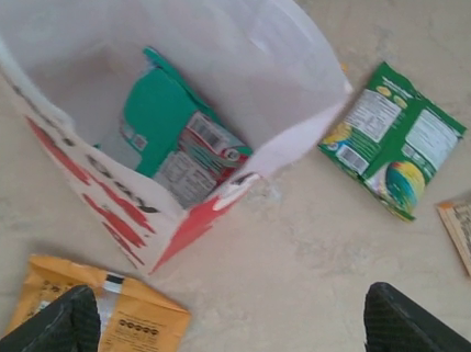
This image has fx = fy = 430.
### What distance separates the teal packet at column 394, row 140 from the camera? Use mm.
491

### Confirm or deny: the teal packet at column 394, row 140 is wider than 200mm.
No.

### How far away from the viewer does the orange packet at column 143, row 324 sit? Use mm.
393

